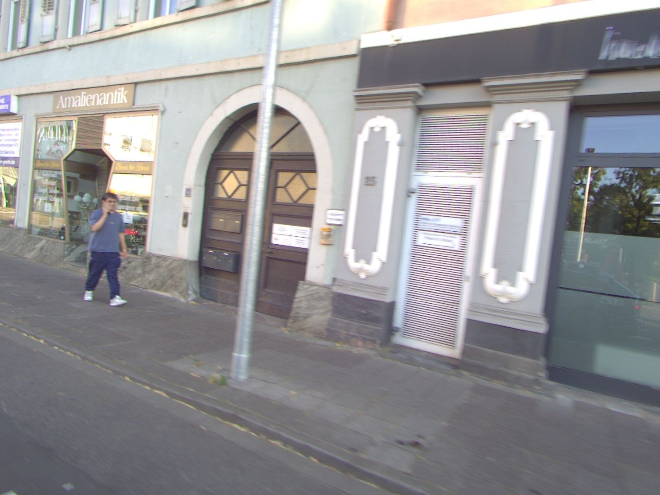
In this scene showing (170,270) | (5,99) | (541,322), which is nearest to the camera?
(541,322)

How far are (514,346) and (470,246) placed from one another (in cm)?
124

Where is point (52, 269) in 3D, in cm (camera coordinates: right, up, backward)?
(-605, -46, -926)

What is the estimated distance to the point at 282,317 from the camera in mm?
6447

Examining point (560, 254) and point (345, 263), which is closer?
point (560, 254)

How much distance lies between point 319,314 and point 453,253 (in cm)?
201

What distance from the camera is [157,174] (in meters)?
7.83

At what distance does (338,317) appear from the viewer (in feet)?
17.9

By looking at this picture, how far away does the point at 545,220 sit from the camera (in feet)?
13.9

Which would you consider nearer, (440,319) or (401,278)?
(440,319)

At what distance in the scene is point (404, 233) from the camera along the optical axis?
5311 millimetres

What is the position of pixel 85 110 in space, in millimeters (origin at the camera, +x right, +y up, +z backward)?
(-5259, 2836, -9208)

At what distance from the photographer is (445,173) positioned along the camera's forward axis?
200 inches

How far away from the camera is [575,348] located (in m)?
4.35

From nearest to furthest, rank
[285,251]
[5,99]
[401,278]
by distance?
[401,278] < [285,251] < [5,99]

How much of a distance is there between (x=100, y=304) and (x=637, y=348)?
716 centimetres

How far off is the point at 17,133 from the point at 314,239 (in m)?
9.53

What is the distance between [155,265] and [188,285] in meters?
0.88

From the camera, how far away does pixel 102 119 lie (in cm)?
887

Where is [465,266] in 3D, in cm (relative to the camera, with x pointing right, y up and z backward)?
(168, -22, -494)

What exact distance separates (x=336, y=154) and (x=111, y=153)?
18.6ft

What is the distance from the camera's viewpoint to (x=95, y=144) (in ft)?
29.4

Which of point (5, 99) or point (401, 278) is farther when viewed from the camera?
point (5, 99)
